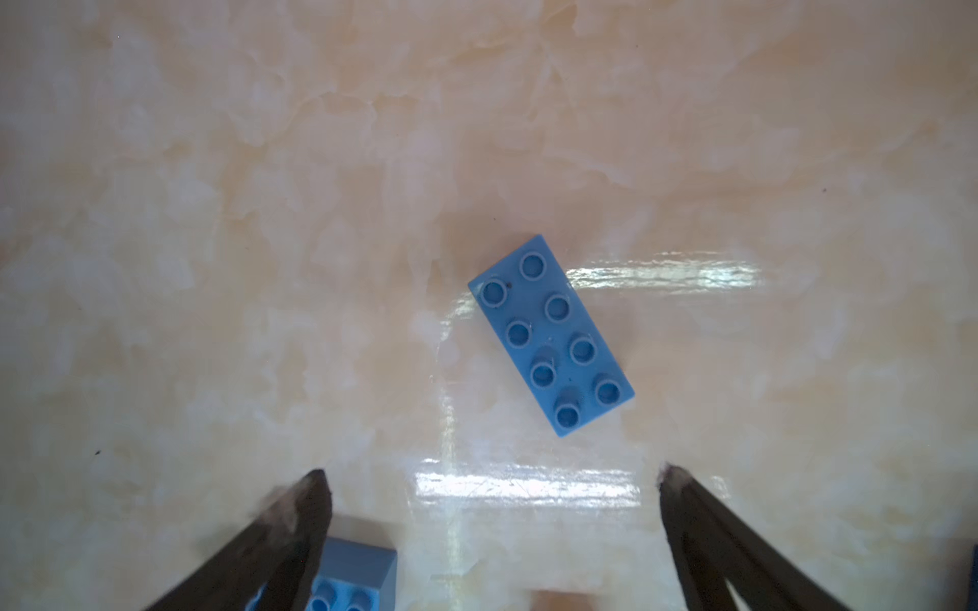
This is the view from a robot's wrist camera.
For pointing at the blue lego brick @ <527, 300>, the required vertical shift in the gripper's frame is up.
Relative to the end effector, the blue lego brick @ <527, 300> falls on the right.
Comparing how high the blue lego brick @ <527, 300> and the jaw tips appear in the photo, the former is higher.
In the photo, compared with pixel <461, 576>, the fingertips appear higher.
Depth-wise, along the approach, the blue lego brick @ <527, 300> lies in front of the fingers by 0.042 meters.
